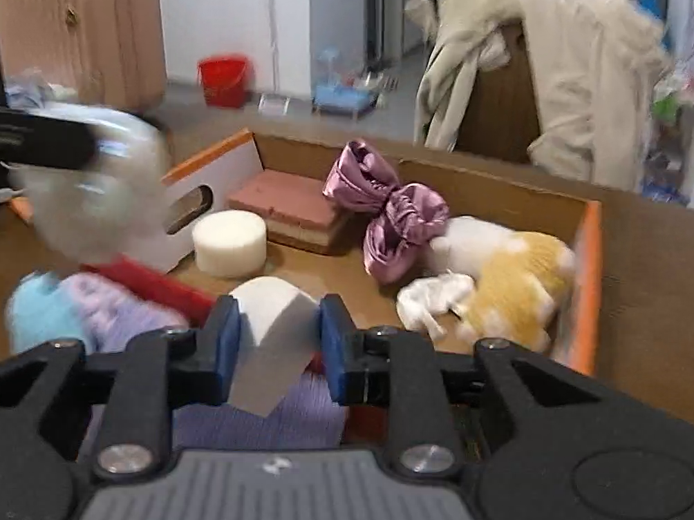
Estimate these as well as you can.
Query: With the box seen at (587, 282) as the goal, is the required motion of the blurred pouch to the left or to the right in the image?
Result: right
Query: How does the pink sponge block seen at (284, 207) compare with the blurred pouch in distance from the camera? Answer farther or closer.
Result: farther
Query: Given the round white foam, is the yellow-white plush left or right of it in the image?
Result: right
